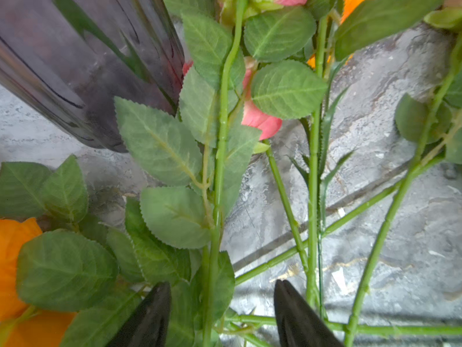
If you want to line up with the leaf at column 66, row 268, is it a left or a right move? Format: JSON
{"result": "left"}
